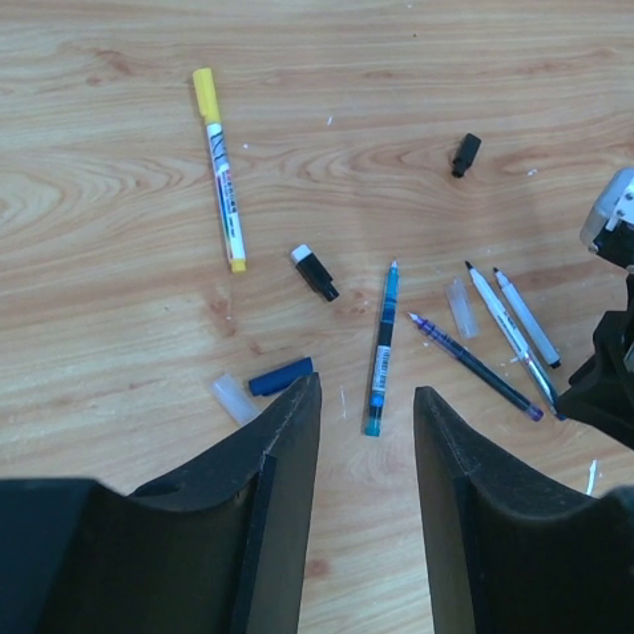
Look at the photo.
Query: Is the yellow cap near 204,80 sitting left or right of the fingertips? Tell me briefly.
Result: Left for the yellow cap near 204,80.
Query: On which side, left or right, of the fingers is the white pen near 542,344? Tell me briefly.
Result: Right, I think.
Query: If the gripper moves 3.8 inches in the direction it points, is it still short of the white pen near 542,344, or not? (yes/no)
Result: yes
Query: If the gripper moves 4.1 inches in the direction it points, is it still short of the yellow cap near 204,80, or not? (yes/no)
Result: yes
